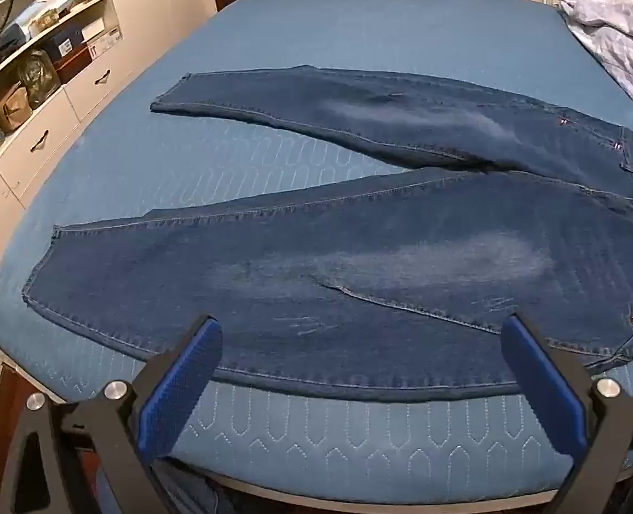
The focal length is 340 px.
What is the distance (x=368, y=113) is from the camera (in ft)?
1.583

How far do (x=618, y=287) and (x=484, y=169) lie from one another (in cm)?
22.6

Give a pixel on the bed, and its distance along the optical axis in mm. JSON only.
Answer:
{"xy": [364, 28], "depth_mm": 733}

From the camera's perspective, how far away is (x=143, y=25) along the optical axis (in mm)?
1415

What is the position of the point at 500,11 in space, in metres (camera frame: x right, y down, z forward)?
(0.638, -0.881, 0.841)

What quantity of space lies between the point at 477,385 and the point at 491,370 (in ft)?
0.065

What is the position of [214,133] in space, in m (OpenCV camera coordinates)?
(-0.172, -0.198, 0.512)

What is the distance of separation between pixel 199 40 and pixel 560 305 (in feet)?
3.524

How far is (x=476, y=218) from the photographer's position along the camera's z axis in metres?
0.351

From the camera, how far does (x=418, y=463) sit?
0.783 feet

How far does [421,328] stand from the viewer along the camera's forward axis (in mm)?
298

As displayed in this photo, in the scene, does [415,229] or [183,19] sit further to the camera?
[183,19]

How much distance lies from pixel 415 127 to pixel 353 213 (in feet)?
0.570

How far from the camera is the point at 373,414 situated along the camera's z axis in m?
0.265

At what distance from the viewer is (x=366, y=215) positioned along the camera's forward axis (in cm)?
37.8

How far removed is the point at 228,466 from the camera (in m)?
0.258

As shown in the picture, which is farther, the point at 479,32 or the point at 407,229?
the point at 479,32

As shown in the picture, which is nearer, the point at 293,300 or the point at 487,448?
the point at 487,448
